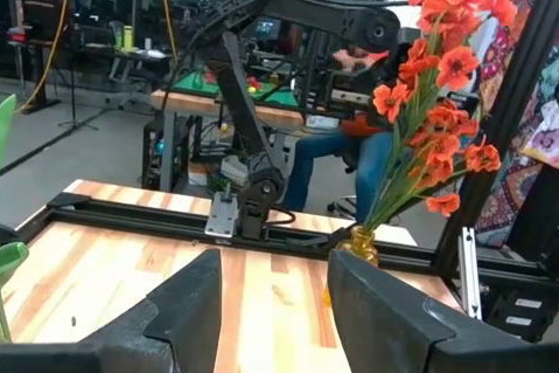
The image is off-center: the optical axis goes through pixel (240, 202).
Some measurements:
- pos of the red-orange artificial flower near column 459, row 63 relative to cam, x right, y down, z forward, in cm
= (22.5, -14.3, 38.7)
